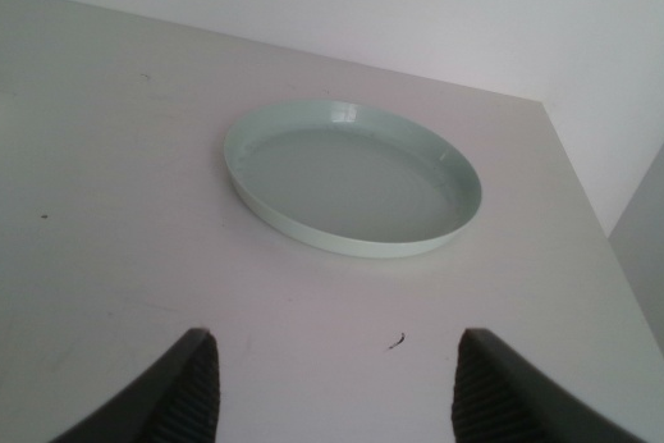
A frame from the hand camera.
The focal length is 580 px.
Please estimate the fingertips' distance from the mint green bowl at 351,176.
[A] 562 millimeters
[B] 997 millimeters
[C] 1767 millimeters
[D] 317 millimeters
[D] 317 millimeters
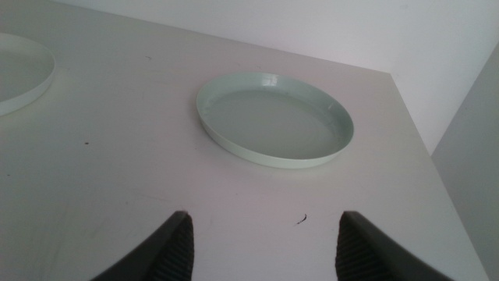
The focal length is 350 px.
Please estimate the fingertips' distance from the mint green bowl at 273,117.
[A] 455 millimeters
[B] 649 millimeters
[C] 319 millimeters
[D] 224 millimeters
[C] 319 millimeters
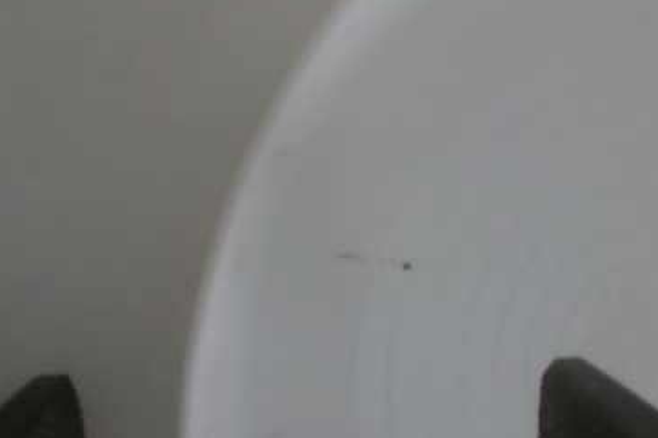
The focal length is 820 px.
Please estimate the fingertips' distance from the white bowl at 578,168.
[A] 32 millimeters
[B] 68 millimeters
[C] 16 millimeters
[B] 68 millimeters
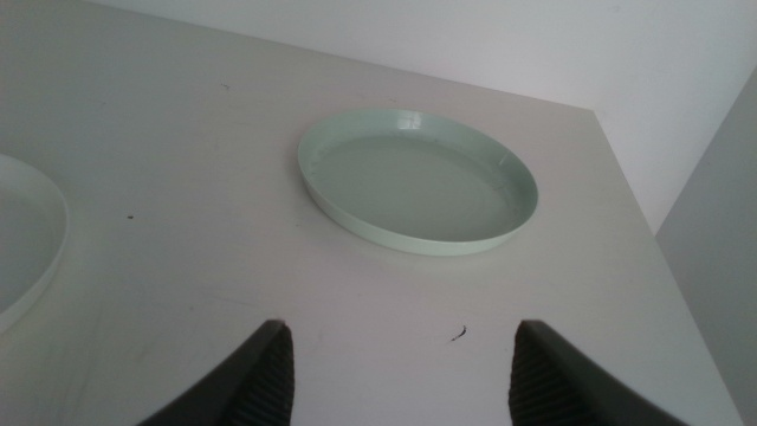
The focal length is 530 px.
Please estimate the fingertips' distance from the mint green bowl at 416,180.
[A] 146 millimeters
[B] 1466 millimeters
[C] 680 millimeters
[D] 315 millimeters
[D] 315 millimeters
